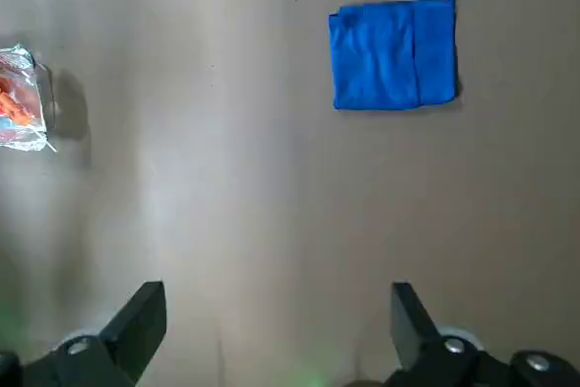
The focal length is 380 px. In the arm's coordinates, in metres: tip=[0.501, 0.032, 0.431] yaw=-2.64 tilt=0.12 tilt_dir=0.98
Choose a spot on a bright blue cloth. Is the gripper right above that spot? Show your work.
Bright blue cloth: at (393, 49)
Where the gripper would land: (326, 140)
Offset right in the picture ≈ 0.093 m
Offset up in the picture ≈ 0.129 m
Picture right, in the arm's axes = (cos(yaw), sin(yaw)) = (cos(-2.64), sin(-2.64)) = (-0.877, -0.481)
Picture up, in the arm's axes = (-sin(yaw), cos(yaw)) = (0.481, -0.877)
Move = offset right × picture right + offset up × picture up = 0.093 × (-0.877, -0.481) + 0.129 × (0.481, -0.877) = (-0.020, -0.158) m
Target = tip + move = (0.501, 0.032) + (-0.020, -0.158) = (0.481, -0.126) m
Length of the move = √((-0.020)² + (-0.158)²) = 0.159 m
Lined up (within 0.02 m)? 0.159 ≥ 0.02, so no
